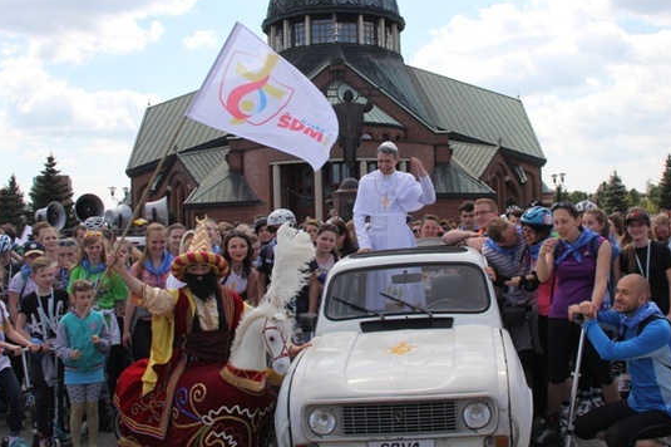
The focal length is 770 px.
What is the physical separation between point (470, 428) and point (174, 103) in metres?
63.0

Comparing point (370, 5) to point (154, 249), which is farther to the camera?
point (370, 5)

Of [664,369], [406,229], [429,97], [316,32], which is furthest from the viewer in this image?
[429,97]

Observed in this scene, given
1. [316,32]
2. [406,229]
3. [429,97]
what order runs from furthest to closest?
[429,97] > [316,32] > [406,229]

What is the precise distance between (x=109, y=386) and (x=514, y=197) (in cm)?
4747

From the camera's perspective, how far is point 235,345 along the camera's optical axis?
19.6ft

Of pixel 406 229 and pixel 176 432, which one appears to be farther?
pixel 406 229

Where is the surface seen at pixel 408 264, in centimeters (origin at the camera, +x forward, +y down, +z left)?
(647, 34, -61)

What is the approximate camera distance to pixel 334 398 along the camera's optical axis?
16.7ft

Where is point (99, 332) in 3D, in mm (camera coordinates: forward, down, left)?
(7357, 1004, 2181)

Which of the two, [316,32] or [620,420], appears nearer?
[620,420]

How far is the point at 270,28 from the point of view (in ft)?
165

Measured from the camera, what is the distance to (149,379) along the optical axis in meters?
6.05

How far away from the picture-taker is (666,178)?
218ft

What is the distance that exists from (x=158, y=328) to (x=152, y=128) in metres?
61.0

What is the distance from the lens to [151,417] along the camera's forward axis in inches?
237

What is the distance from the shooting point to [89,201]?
70.4 ft

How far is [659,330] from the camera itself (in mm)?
5526

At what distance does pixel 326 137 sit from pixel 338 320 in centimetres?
260

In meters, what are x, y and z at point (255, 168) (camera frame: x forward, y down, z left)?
(42.36, -2.97, 4.34)

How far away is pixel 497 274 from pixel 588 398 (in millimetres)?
1363

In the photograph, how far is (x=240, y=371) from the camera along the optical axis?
5.90 meters

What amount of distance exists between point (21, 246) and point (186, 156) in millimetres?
39593
